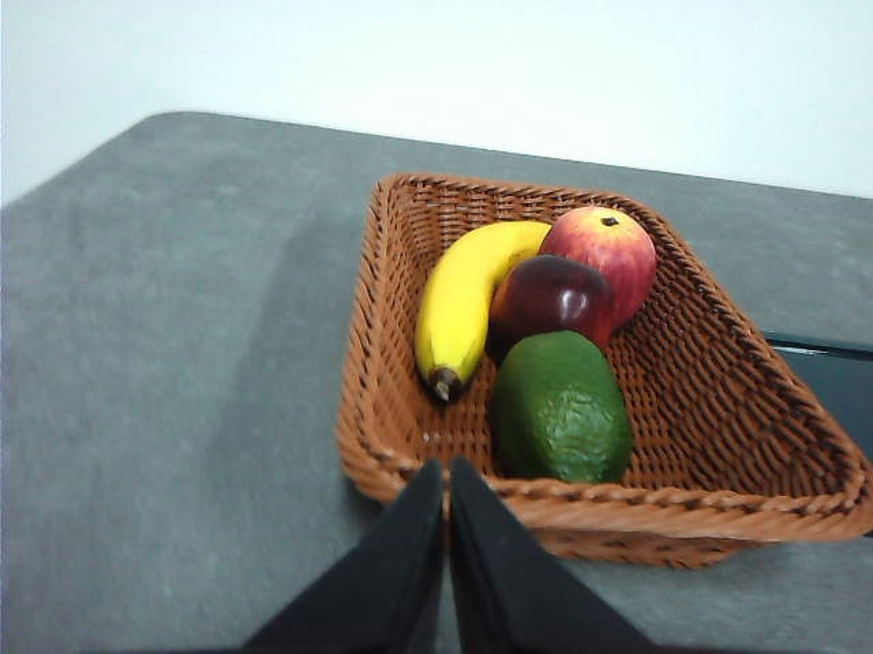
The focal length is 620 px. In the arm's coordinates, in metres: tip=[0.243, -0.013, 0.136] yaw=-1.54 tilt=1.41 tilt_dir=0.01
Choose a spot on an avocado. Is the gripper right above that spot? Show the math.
Avocado: pixel (561, 410)
Where the gripper would land: below the picture
Offset right in the picture ≈ 0.052 m
Offset up in the picture ≈ 0.102 m
Picture right, in the arm's axes = (cos(yaw), sin(yaw)) = (cos(-1.54), sin(-1.54)) = (0.031, -1.000)
Picture up, in the arm's axes = (-sin(yaw), cos(yaw)) = (1.000, 0.031)
Move = offset right × picture right + offset up × picture up = 0.052 × (0.031, -1.000) + 0.102 × (1.000, 0.031) = (0.104, -0.049) m
Goal = tip + move = (0.243, -0.013) + (0.104, -0.049) = (0.347, -0.062) m
Distance to move = √(0.104² + (-0.049)²) = 0.115 m
Lined up (within 0.02 m)? 0.115 ≥ 0.02, so no
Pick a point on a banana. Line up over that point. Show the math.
Banana: pixel (464, 294)
Where the gripper would land: below the picture
Offset right in the picture ≈ 0.016 m
Offset up in the picture ≈ 0.199 m
Picture right, in the arm's axes = (cos(yaw), sin(yaw)) = (cos(-1.54), sin(-1.54)) = (0.031, -1.000)
Picture up, in the arm's axes = (-sin(yaw), cos(yaw)) = (1.000, 0.031)
Move = offset right × picture right + offset up × picture up = 0.016 × (0.031, -1.000) + 0.199 × (1.000, 0.031) = (0.199, -0.010) m
Goal = tip + move = (0.243, -0.013) + (0.199, -0.010) = (0.442, -0.023) m
Distance to move = √(0.199² + (-0.010)²) = 0.199 m
Lined up before moving (within 0.02 m)? 0.199 ≥ 0.02, so no
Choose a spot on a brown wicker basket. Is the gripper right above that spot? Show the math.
Brown wicker basket: pixel (397, 424)
Where the gripper would land: below the picture
Offset right in the picture ≈ -0.011 m
Offset up in the picture ≈ 0.113 m
Picture right, in the arm's axes = (cos(yaw), sin(yaw)) = (cos(-1.54), sin(-1.54)) = (0.031, -1.000)
Picture up, in the arm's axes = (-sin(yaw), cos(yaw)) = (1.000, 0.031)
Move = offset right × picture right + offset up × picture up = -0.011 × (0.031, -1.000) + 0.113 × (1.000, 0.031) = (0.113, 0.015) m
Goal = tip + move = (0.243, -0.013) + (0.113, 0.015) = (0.356, 0.002) m
Distance to move = √(0.113² + 0.015²) = 0.114 m
Lined up (within 0.02 m)? 0.114 ≥ 0.02, so no
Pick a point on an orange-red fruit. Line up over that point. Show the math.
Orange-red fruit: pixel (600, 247)
Where the gripper would land: below the picture
Offset right in the picture ≈ 0.090 m
Offset up in the picture ≈ 0.228 m
Picture right, in the arm's axes = (cos(yaw), sin(yaw)) = (cos(-1.54), sin(-1.54)) = (0.031, -1.000)
Picture up, in the arm's axes = (-sin(yaw), cos(yaw)) = (1.000, 0.031)
Move = offset right × picture right + offset up × picture up = 0.090 × (0.031, -1.000) + 0.228 × (1.000, 0.031) = (0.231, -0.083) m
Goal = tip + move = (0.243, -0.013) + (0.231, -0.083) = (0.474, -0.096) m
Distance to move = √(0.231² + (-0.083)²) = 0.245 m
Lined up before moving (within 0.02 m)? 0.245 ≥ 0.02, so no
